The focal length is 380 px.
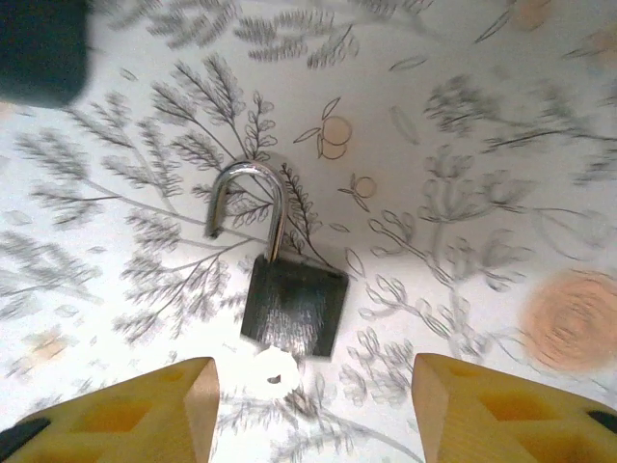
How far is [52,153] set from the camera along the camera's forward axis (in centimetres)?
12.6

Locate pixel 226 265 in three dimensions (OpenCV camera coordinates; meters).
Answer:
(-0.030, 0.012, 0.132)

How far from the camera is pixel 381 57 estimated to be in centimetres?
11.6

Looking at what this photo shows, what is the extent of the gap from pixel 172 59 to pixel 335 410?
0.14 metres

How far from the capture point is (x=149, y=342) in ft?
0.46

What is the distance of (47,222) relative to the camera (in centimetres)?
13.1

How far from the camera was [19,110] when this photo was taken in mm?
123

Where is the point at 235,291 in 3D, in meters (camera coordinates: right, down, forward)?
(-0.027, 0.021, 0.134)

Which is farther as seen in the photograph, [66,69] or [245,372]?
[245,372]

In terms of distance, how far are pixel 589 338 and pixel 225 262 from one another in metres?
0.13

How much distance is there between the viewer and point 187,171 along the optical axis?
0.12m

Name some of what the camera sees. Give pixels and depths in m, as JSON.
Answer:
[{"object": "padlock", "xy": [293, 307], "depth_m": 0.122}, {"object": "flowered table", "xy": [463, 146], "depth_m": 0.120}]

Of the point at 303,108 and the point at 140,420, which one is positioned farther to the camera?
the point at 303,108

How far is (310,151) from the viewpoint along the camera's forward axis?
12.3 cm

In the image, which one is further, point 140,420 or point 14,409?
point 14,409

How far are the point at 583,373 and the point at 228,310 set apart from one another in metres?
0.13

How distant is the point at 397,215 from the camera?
0.413 ft

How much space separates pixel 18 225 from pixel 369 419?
14.6 cm
